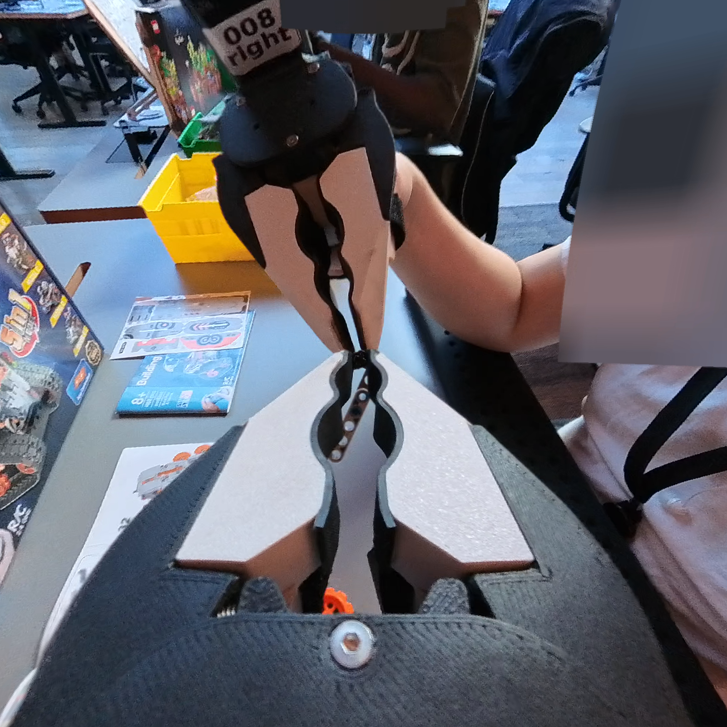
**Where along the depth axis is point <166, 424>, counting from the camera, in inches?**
15.8 inches.

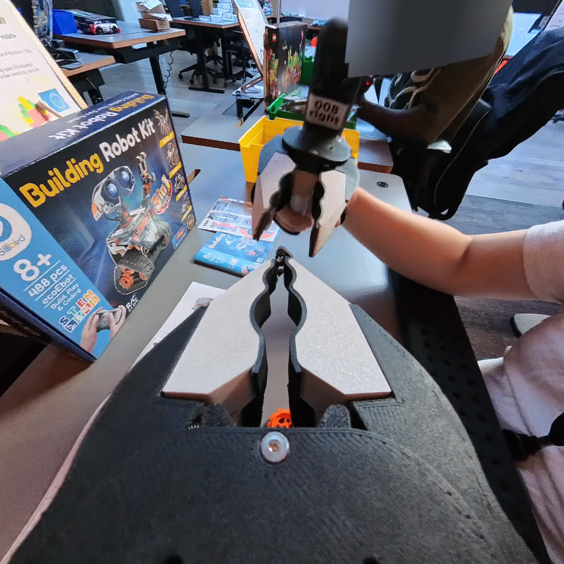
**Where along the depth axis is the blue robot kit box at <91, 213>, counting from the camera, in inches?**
10.4 inches.

